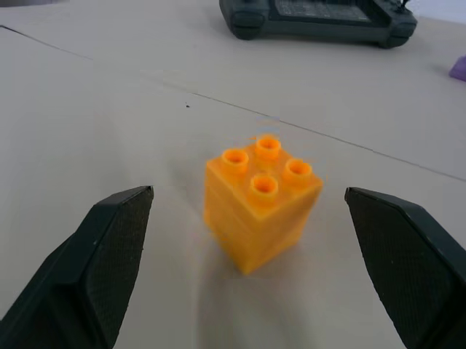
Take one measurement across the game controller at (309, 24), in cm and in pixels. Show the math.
Actual size ~ 20.8 cm
Endpoints: (226, 24), (416, 24)
Size in the image = 416 - 226 = 190 px
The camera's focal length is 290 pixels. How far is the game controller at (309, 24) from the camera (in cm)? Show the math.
Depth = focal length * actual size / size in the image = 290 * 20.8 / 190 = 31.7 cm
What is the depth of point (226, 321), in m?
0.103
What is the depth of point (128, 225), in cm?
7.8
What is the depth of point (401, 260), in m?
0.071
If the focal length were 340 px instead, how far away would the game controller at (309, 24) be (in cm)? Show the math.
Depth = focal length * actual size / size in the image = 340 * 20.8 / 190 = 37.2 cm
